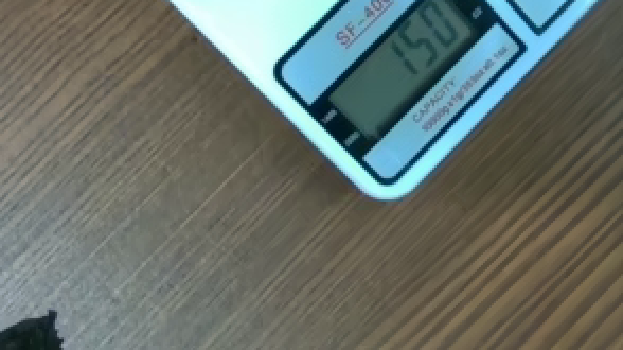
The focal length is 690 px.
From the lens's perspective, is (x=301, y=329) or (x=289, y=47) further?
(x=301, y=329)

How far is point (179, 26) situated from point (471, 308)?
0.474 feet

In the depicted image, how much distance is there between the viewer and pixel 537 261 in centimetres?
25.1

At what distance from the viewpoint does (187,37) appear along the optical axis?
0.24 metres

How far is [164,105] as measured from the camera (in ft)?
0.80

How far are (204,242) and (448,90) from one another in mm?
99

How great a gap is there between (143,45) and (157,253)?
71 mm

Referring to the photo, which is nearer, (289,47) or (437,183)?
(289,47)

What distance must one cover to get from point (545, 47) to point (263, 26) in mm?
95

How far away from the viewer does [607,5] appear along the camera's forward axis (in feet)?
0.79

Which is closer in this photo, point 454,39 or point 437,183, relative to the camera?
point 454,39

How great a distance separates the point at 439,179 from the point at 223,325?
9.2 cm

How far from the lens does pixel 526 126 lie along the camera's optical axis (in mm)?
245

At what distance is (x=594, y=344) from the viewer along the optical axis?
0.25 m

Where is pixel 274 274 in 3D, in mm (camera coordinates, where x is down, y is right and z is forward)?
(35, -12, 250)

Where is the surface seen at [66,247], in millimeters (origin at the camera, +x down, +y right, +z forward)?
(24, -82, 248)

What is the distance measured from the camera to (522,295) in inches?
9.92

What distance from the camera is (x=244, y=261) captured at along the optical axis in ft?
0.82

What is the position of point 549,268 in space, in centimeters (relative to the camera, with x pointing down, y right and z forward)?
(3.5, 8.9, 25.1)

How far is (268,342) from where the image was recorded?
0.25 meters

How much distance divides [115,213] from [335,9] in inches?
4.05
